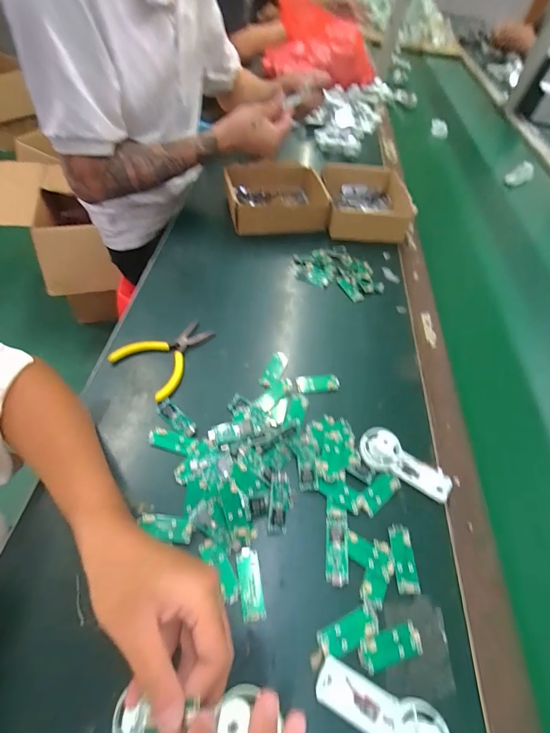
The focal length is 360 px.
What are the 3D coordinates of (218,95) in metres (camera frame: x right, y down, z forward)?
(-0.128, -0.621, 0.812)

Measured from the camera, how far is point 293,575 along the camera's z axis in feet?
1.02

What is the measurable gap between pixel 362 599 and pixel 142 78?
2.419 feet

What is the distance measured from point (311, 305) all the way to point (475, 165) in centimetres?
89.5

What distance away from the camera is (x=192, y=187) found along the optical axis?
72.2cm

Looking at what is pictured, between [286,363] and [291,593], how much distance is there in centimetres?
24.5

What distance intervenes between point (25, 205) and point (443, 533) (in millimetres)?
1378

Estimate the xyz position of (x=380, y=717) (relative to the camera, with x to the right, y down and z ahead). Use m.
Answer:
(0.075, 0.250, 0.252)

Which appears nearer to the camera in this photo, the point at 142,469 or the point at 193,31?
the point at 142,469

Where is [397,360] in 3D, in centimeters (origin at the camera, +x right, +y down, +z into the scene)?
(16.1, -0.8, 46.7)

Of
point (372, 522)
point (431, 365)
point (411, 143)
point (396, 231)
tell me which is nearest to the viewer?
point (372, 522)

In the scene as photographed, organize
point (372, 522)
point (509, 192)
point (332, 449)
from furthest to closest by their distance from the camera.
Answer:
1. point (509, 192)
2. point (332, 449)
3. point (372, 522)

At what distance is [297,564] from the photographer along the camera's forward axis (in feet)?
1.04

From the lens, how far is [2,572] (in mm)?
295

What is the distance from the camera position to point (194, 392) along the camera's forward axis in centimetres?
45.8

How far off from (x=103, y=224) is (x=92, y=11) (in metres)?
0.35

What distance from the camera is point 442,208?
119.4cm

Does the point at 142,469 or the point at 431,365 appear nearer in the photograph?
the point at 142,469

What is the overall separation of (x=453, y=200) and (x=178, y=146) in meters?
0.96

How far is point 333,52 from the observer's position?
3.317 feet

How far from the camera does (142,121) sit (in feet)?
1.96

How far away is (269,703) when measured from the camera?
18.8cm

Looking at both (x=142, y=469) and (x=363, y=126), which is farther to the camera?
(x=363, y=126)
